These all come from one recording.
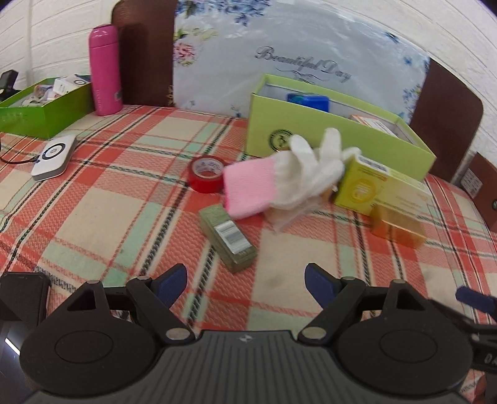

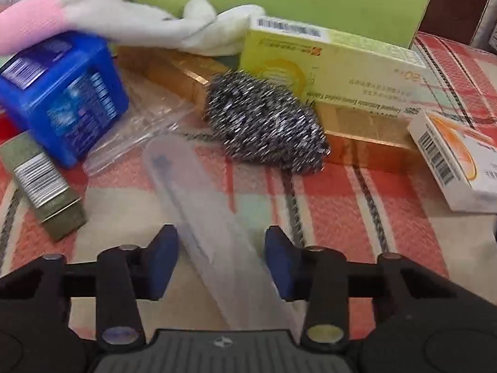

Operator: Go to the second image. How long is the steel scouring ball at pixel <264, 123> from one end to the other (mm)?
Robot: 74 mm
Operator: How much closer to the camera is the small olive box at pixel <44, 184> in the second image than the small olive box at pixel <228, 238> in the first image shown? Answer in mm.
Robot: 37 mm
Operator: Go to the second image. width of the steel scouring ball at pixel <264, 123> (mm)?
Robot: 46 mm
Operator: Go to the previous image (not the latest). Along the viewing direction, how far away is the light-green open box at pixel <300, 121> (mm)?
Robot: 259 mm
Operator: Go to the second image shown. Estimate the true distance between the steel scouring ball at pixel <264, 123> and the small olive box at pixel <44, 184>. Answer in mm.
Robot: 112 mm
